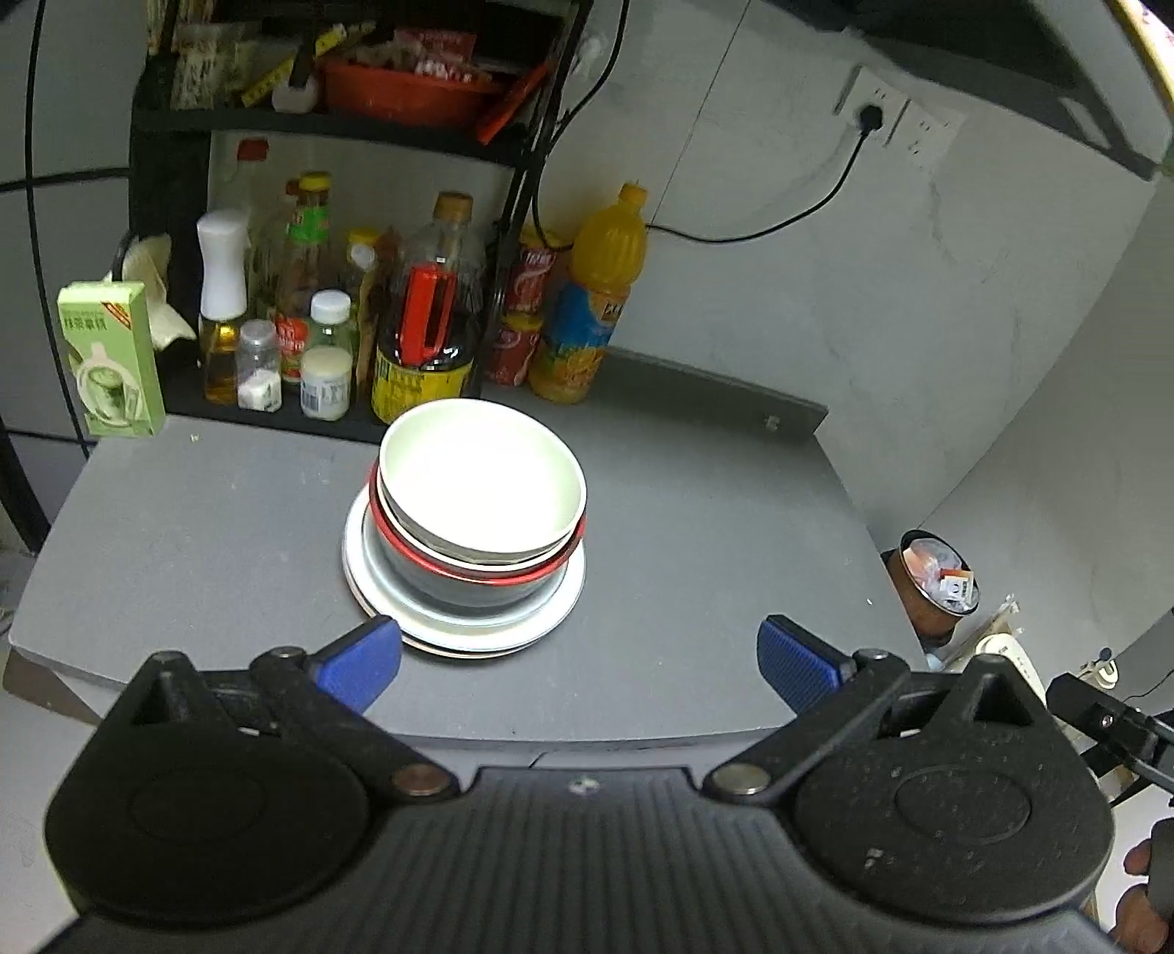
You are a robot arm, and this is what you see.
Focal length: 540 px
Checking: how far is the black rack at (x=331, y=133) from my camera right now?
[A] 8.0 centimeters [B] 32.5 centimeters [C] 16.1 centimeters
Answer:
[B] 32.5 centimeters
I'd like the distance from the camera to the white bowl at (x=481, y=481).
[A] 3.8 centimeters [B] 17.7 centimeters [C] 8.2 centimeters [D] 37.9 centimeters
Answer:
[D] 37.9 centimeters
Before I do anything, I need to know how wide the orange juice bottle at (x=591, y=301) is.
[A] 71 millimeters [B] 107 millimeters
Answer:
[A] 71 millimeters
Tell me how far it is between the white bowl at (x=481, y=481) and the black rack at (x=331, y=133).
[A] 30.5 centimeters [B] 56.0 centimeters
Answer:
[A] 30.5 centimeters
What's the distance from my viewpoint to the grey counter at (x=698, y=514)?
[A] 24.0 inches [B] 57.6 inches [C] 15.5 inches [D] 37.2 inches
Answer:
[A] 24.0 inches
